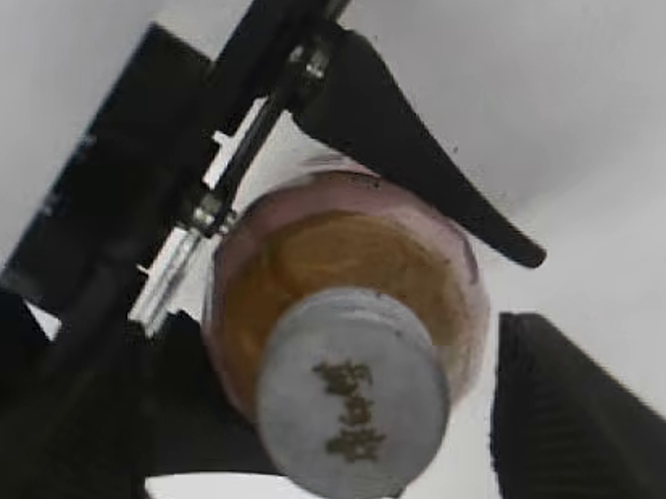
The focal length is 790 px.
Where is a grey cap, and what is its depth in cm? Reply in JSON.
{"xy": [352, 388], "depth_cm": 11.9}
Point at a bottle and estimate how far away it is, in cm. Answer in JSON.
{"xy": [345, 315], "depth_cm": 12.0}
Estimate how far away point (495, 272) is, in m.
0.330
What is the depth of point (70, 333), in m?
0.166
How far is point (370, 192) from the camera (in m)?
0.170
